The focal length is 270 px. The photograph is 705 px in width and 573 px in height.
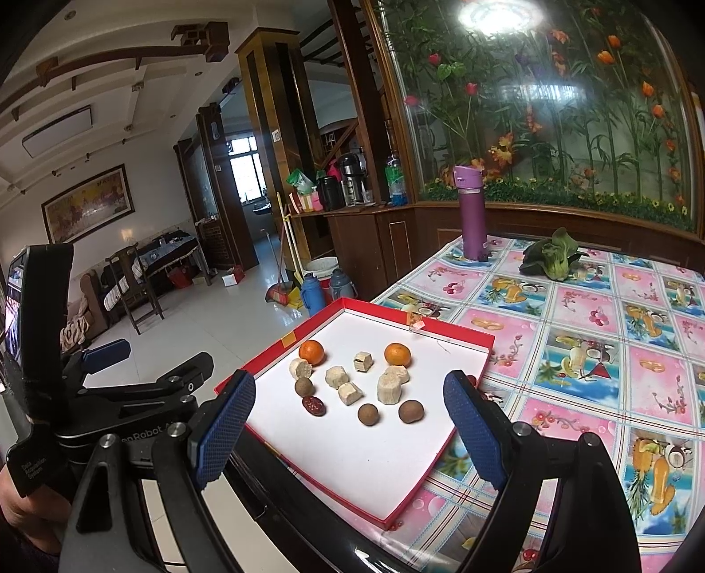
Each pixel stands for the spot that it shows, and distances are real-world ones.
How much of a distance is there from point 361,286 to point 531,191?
1249mm

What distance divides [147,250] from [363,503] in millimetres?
4088

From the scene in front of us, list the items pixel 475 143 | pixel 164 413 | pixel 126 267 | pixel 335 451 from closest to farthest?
pixel 164 413, pixel 335 451, pixel 475 143, pixel 126 267

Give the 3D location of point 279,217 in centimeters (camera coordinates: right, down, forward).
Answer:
(-60.8, -58.1, 219.3)

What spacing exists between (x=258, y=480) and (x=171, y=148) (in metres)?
5.403

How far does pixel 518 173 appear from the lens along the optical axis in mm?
1128

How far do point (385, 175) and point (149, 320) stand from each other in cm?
307.7

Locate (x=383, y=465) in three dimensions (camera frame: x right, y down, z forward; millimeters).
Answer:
(29, 160, 207)

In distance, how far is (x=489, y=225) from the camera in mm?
1265

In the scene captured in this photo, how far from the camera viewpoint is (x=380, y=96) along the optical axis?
58.89 inches

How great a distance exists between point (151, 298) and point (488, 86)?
3.722 metres

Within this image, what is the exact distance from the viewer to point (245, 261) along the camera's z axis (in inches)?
140.85

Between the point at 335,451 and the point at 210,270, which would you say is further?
the point at 210,270

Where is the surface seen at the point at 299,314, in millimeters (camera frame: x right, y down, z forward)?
(-417, 221, 2110)

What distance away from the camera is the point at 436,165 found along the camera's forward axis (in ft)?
4.632

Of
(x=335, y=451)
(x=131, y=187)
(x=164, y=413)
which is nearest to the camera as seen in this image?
(x=164, y=413)

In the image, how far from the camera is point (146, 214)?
11.810 ft

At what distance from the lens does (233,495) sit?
0.784 m

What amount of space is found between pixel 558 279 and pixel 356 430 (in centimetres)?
46.5

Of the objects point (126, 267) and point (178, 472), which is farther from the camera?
point (126, 267)

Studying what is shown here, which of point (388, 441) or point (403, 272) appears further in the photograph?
point (403, 272)

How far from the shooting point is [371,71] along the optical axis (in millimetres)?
1402

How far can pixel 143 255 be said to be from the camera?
272.6 centimetres
